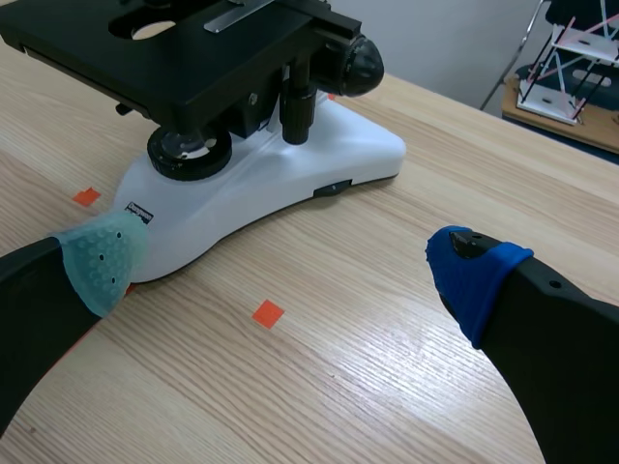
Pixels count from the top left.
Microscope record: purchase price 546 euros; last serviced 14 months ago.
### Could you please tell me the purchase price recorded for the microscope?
The recorded purchase price of the microscope is 546 euros.

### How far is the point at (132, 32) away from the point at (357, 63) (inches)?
Around 6.5 inches.

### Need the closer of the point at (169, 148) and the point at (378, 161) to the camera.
That's the point at (169, 148).

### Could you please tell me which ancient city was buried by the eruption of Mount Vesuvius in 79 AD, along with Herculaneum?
Pompeii was buried by the eruption of Mount Vesuvius in 79 AD, along with Herculaneum.

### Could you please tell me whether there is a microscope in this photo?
Yes, there is a microscope in the photo.

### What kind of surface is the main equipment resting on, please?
It is resting on a light surface with a wood-grain pattern.

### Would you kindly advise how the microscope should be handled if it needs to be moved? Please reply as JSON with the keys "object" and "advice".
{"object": "microscope", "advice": "Hold it firmly by a sturdy part of its frame while supporting the base, keep it upright, and avoid pulling on the stage or knobs."}

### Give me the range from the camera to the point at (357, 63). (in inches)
11.9 inches from the camera.

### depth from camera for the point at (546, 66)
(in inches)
The camera is 39.1 inches from the point at (546, 66).

